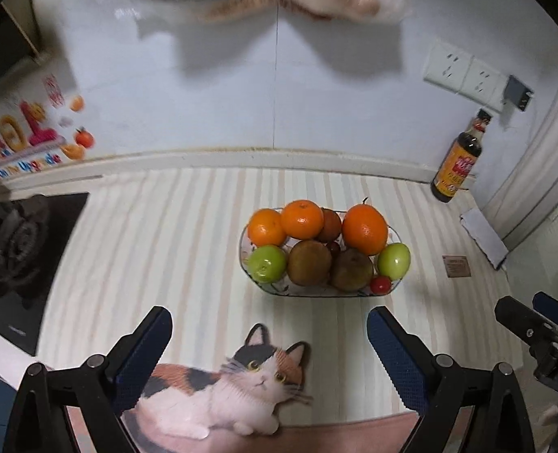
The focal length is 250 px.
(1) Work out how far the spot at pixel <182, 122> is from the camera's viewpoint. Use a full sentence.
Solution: The range from the camera to the spot at pixel <182, 122> is 42.9 centimeters.
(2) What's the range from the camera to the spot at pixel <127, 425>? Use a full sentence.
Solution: Looking through the camera, the spot at pixel <127, 425> is about 22.1 centimeters away.
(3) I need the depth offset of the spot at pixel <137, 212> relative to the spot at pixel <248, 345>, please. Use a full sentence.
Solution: Seen from the camera, the spot at pixel <137, 212> lies further off than the spot at pixel <248, 345> by about 12.3 centimeters.
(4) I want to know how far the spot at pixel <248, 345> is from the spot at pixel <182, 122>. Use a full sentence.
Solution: The direct distance between the spot at pixel <248, 345> and the spot at pixel <182, 122> works out to 41.2 centimeters.
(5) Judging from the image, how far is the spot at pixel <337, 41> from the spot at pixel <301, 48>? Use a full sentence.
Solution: The vector from the spot at pixel <337, 41> to the spot at pixel <301, 48> has a length of 5.9 centimeters.
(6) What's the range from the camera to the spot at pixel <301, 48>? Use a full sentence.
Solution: In this image, the depth of the spot at pixel <301, 48> is roughly 31.9 centimeters.
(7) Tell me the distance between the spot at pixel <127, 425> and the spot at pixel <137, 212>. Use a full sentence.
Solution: The spot at pixel <127, 425> and the spot at pixel <137, 212> are 38.8 centimeters apart.
